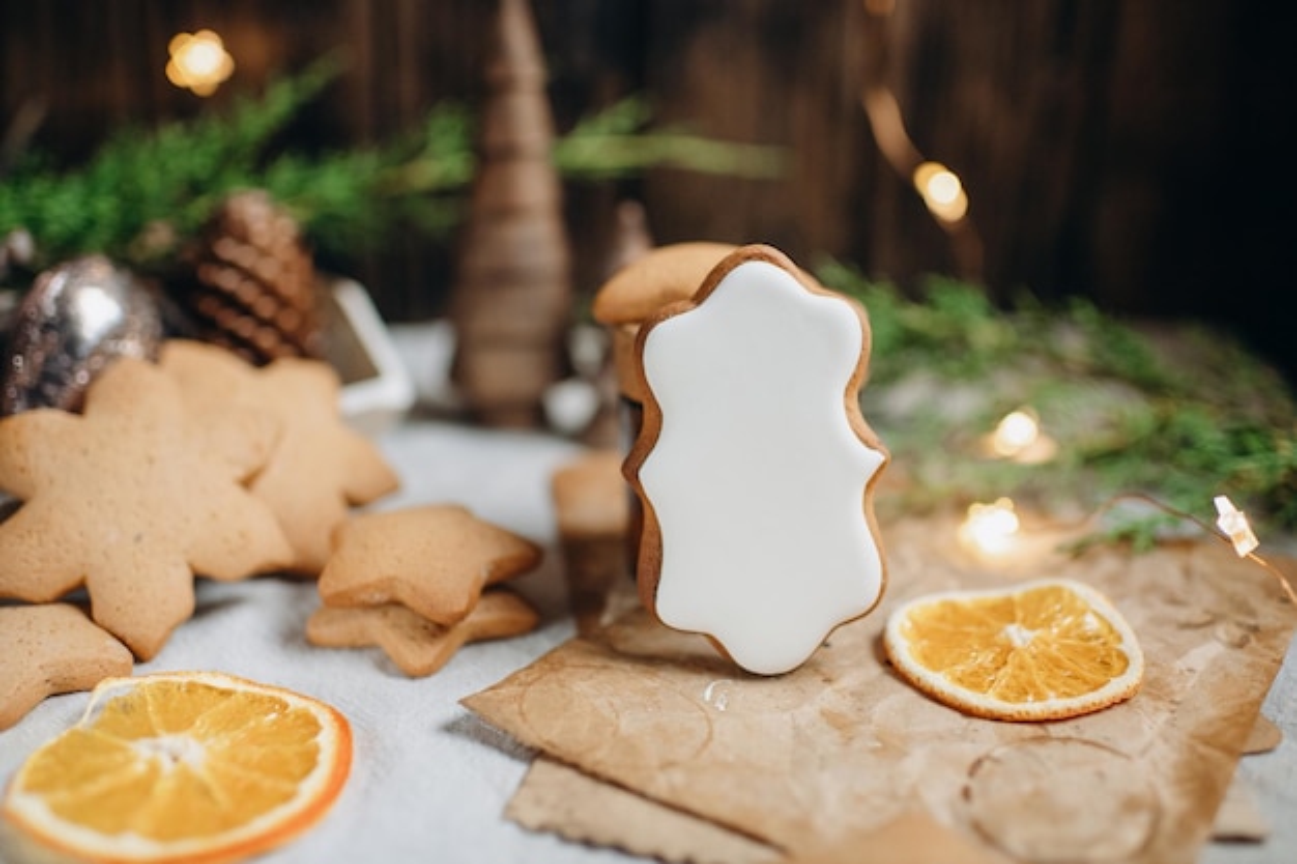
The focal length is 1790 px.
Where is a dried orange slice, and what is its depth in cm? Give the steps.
Location: (1018, 651)
Endpoints: (883, 643), (1142, 657)
Apparent span = sqrt((1142 - 883)**2 + (657 - 643)**2) = 259 px
Physical span ~ 6.5 cm
Depth = focal length * physical span / apparent span = 1790 * 6.5 / 259 = 44.9 cm
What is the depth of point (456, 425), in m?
0.61
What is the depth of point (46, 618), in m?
0.45
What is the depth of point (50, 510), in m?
0.46
